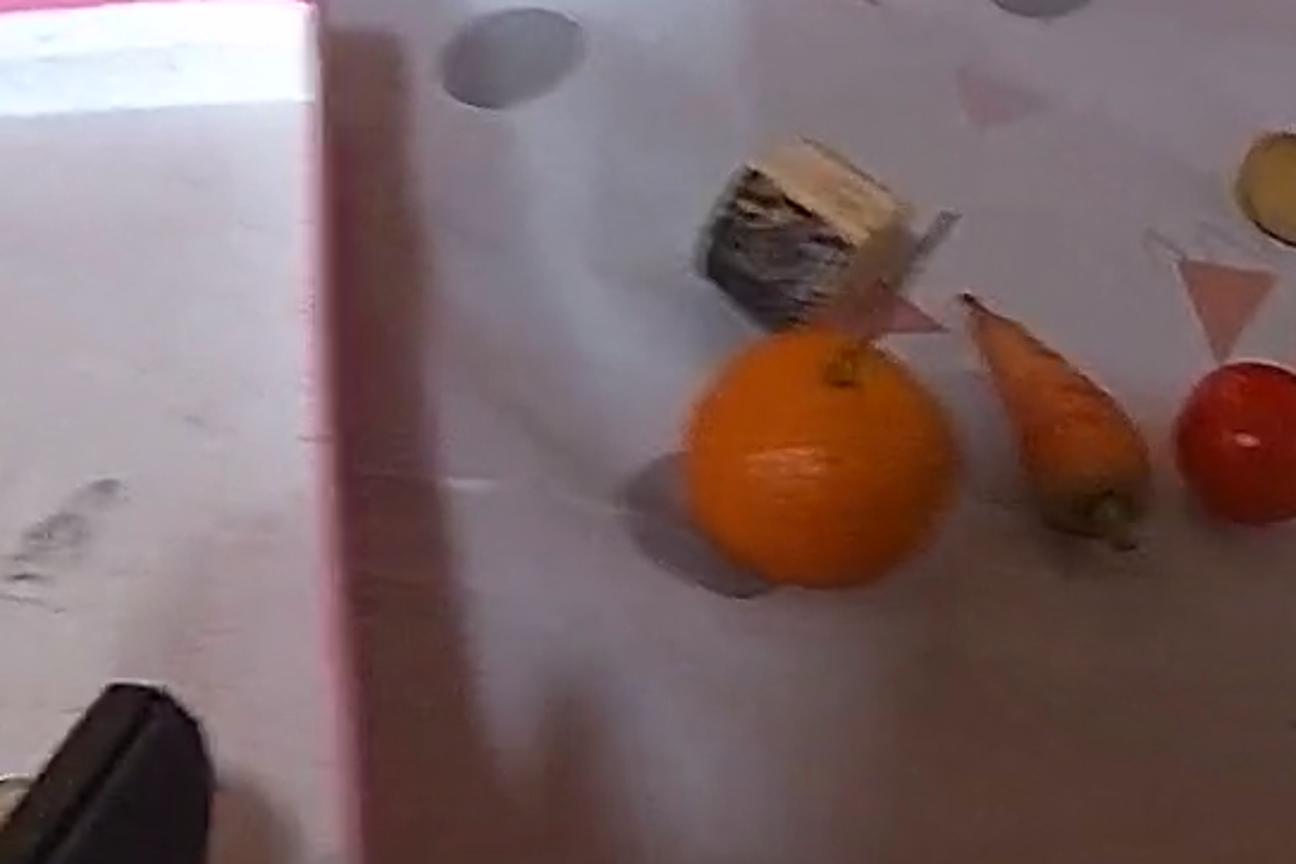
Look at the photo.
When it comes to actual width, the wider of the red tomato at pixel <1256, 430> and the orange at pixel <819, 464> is the orange.
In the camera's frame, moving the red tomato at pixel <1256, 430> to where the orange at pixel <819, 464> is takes 0.080 m left, 0.000 m down and 0.036 m back.
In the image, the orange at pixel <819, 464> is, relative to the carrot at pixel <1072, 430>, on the left.
